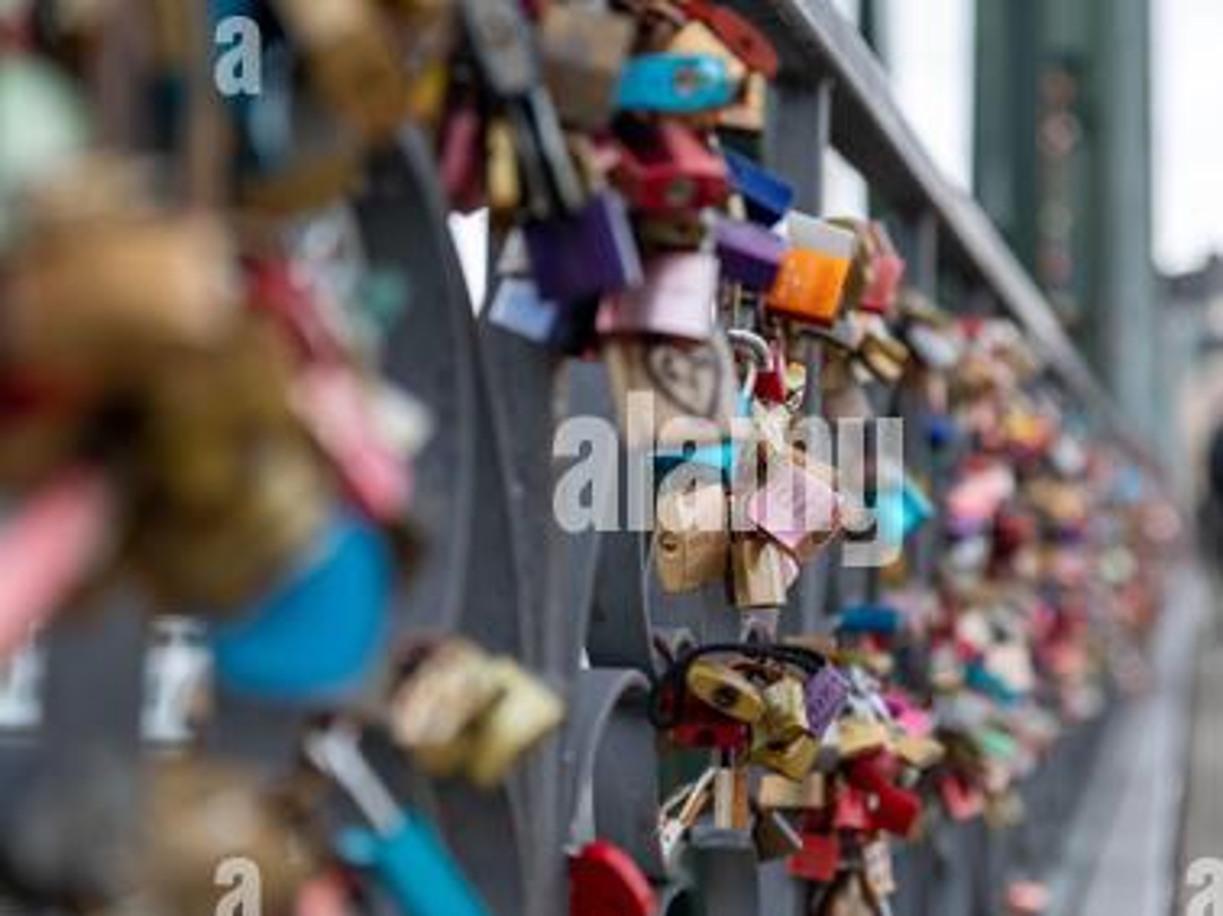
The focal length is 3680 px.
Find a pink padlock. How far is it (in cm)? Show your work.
Position in the image: (797, 509)
Endpoints: (765, 487), (833, 535)
Span in pixels = sqrt((833 - 765)**2 + (535 - 487)**2) = 83 px
True span ~ 3.4 cm
Depth = focal length * true span / span in pixels = 3680 * 3.4 / 83 = 150.7 cm
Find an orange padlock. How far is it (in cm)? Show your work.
Position in the image: (810, 286)
Endpoints: (771, 309), (849, 260)
Span in pixels = sqrt((849 - 771)**2 + (309 - 260)**2) = 92 px
True span ~ 4.0 cm
Depth = focal length * true span / span in pixels = 3680 * 4.0 / 92 = 160.0 cm
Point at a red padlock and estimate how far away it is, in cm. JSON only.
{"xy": [609, 894], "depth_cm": 139.3}
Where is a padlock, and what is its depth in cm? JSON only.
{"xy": [406, 859], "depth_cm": 111.4}
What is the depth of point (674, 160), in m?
1.285
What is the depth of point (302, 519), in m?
0.931
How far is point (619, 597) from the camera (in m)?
1.485
